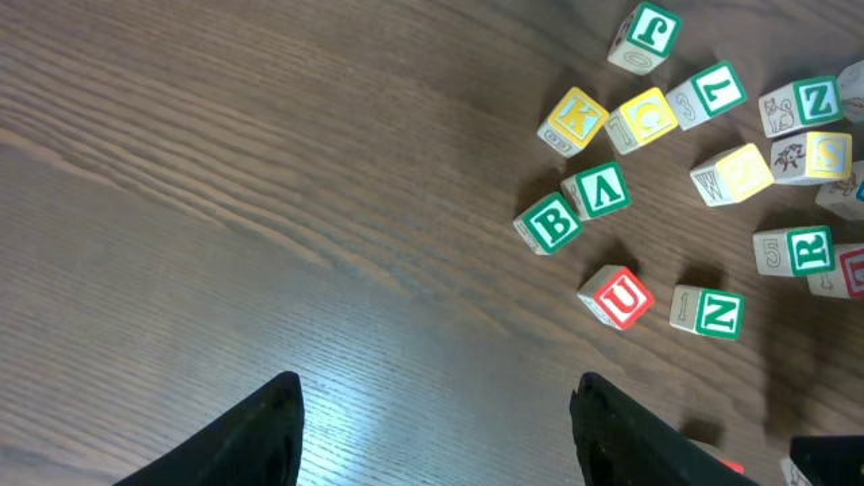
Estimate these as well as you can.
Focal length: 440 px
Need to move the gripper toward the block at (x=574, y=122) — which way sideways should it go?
Right.

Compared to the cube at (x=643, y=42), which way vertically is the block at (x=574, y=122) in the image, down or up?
Down.

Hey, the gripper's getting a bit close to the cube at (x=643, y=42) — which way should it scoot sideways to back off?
Left.

